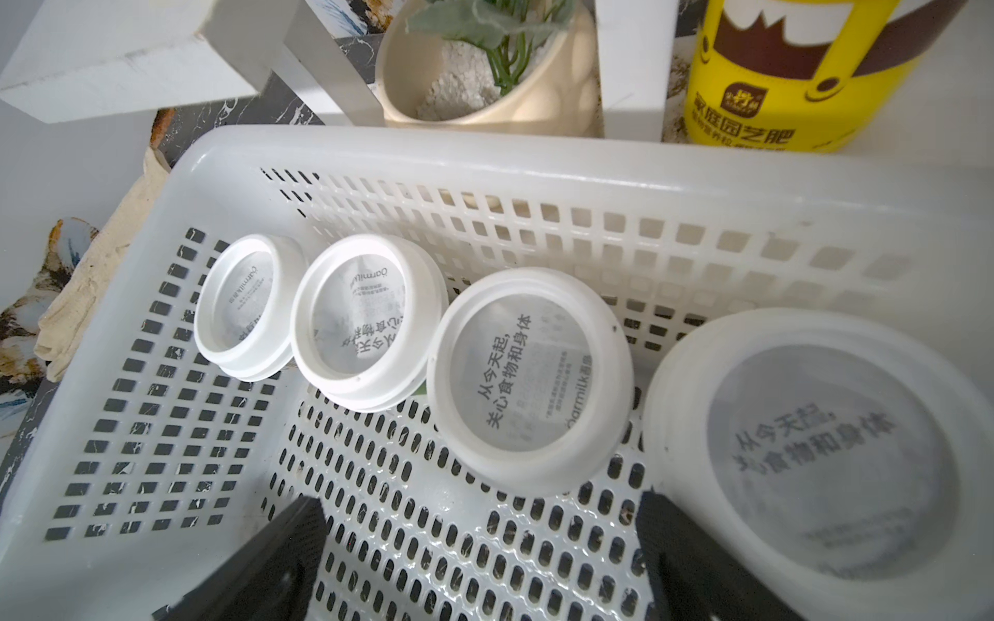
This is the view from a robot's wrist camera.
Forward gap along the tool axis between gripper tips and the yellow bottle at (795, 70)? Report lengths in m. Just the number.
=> 0.073
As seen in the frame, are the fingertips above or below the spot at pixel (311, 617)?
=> above
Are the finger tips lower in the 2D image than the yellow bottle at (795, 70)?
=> yes
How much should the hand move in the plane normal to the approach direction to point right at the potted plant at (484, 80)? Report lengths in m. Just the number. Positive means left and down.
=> 0.001, -0.108
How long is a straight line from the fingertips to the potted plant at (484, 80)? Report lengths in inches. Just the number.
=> 7.2
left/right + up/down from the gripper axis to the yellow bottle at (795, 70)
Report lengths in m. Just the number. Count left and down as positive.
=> -0.101, -0.104
